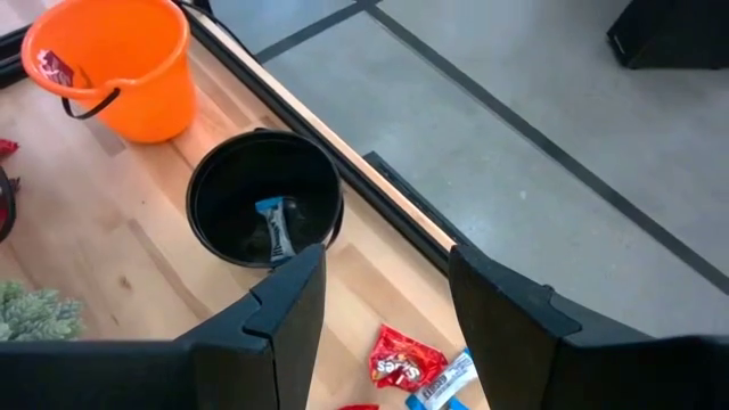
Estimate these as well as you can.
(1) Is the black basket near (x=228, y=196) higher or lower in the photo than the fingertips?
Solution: The black basket near (x=228, y=196) is higher in the photo.
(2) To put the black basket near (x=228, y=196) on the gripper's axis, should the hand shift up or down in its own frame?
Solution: Shift down.
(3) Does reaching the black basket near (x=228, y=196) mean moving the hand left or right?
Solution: Easy: left.
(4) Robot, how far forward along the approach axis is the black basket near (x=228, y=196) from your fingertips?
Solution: Looks like 29.5 centimetres.
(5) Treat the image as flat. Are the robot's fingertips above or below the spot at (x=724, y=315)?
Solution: The robot's fingertips appear above the spot at (x=724, y=315) in the image.
